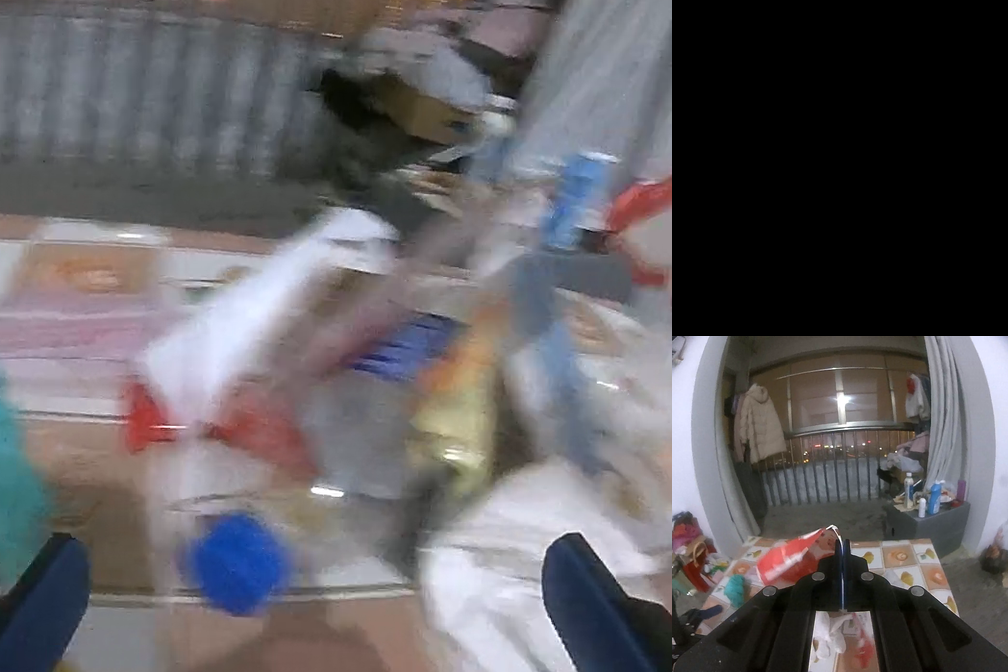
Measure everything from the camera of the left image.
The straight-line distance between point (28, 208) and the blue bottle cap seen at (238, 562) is 1728 millimeters.
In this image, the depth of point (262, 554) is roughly 159 millimeters.
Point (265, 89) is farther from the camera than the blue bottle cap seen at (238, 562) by 1865 millimeters.
